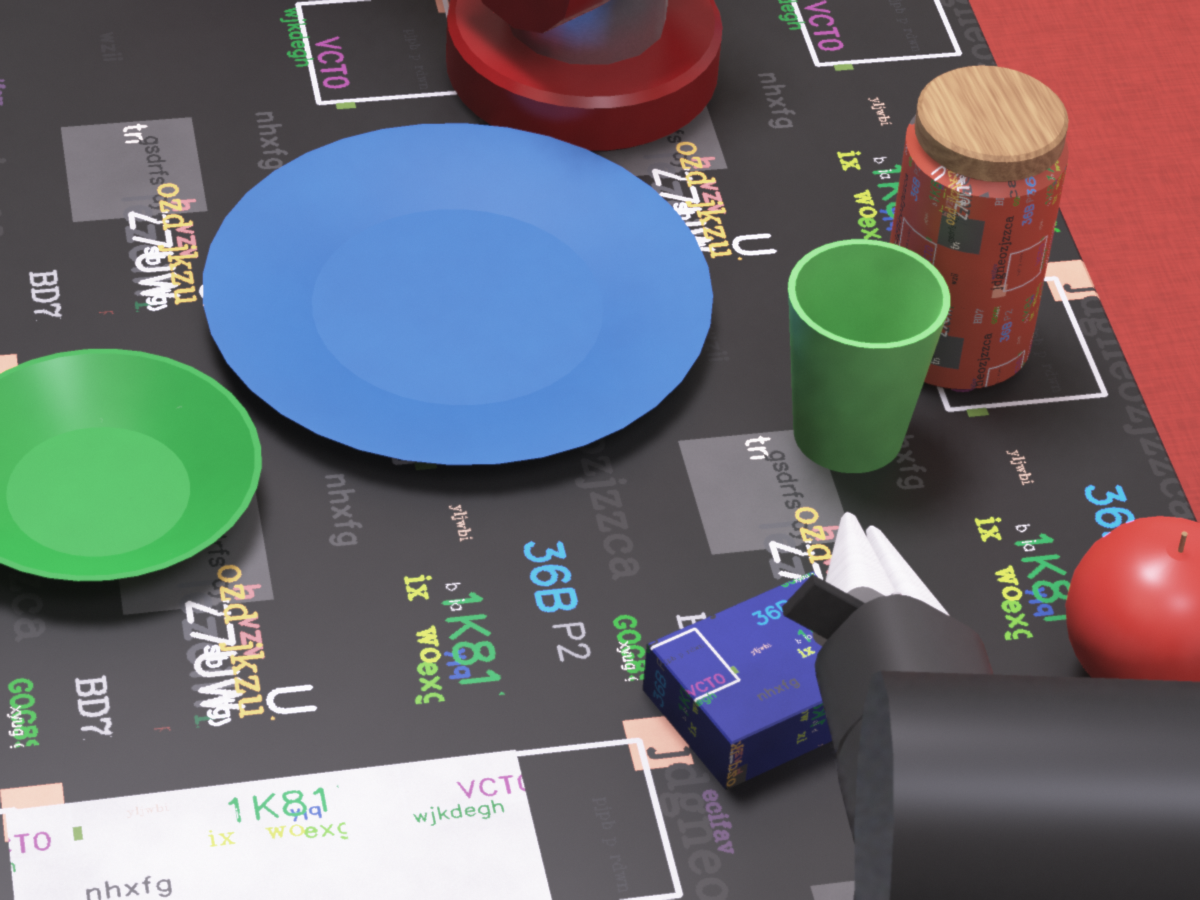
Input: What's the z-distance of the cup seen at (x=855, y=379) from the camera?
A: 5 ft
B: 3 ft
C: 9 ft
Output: A
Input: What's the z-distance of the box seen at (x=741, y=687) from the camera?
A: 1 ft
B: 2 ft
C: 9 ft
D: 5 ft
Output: D
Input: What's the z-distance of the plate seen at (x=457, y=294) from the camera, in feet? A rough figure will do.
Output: 5 ft
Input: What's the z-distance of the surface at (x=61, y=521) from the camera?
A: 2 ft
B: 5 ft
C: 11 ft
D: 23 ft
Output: B
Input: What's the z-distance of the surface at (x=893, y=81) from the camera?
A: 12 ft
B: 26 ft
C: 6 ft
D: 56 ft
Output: C
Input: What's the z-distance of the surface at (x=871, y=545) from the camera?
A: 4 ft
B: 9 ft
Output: A
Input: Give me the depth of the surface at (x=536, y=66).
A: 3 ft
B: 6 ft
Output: B
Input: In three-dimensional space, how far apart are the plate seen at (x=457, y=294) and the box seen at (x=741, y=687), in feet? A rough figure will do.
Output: 1 ft
